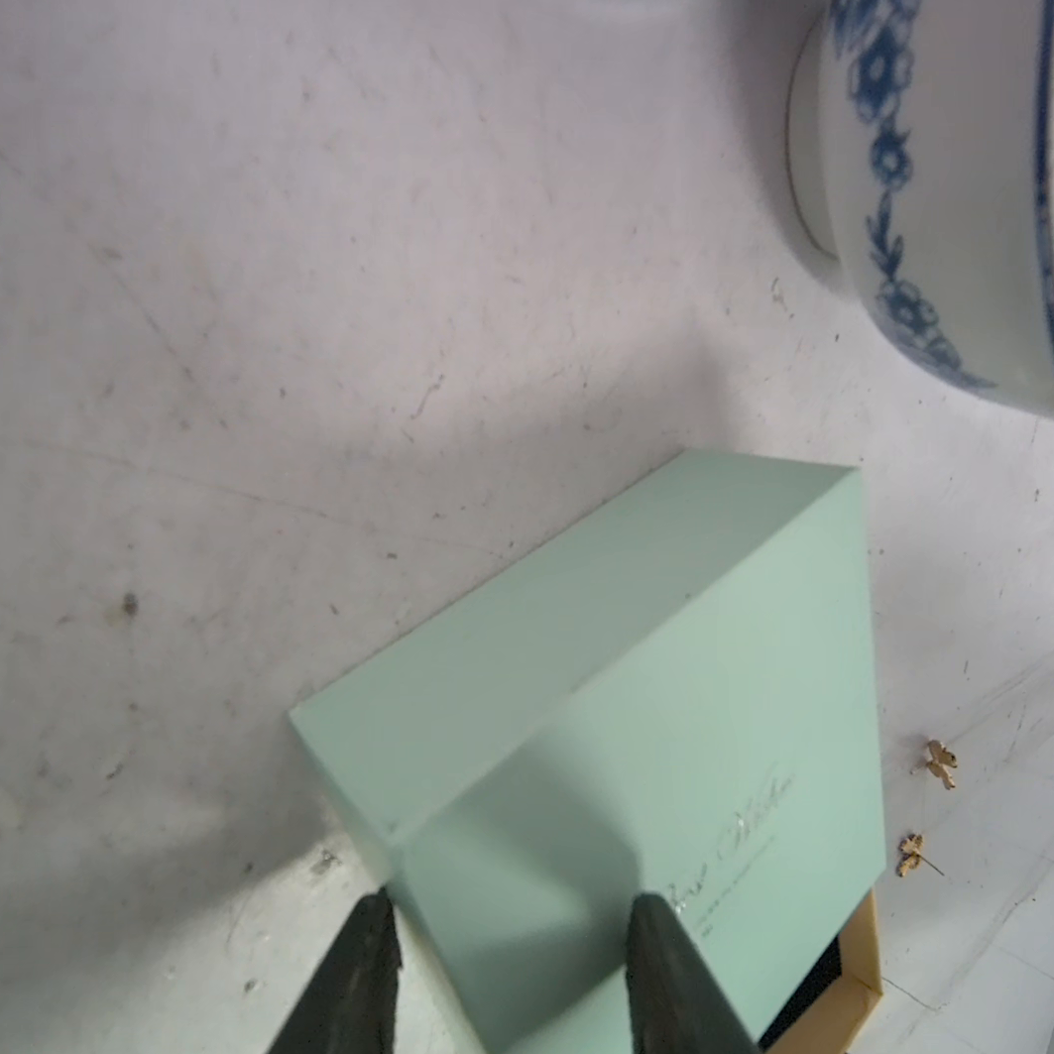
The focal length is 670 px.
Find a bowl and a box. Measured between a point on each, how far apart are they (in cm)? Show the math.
Bowl: pixel (1034, 103), depth ≈ 7.9 cm
Box: pixel (618, 731), depth ≈ 8.7 cm
Offset across the image ≈ 8.7 cm
Depth offset = 8.7 - 7.9 = 0.8 cm
Straight-line distance = sqrt(offset across the image^2 + depth offset^2) = sqrt(8.7^2 + 0.8^2) = 8.7 cm
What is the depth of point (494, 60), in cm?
9.3
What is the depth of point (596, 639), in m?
0.09
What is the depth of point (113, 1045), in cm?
9.2
